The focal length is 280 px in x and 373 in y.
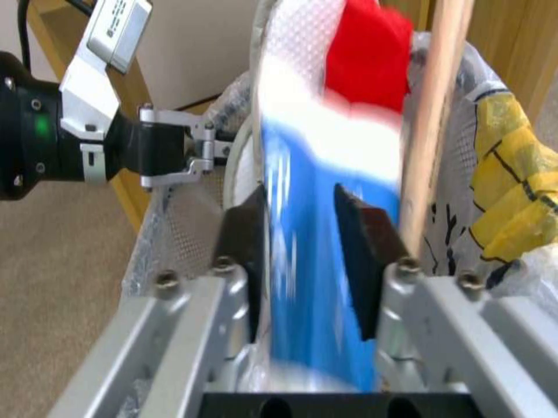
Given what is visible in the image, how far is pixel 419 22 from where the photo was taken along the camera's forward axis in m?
0.513
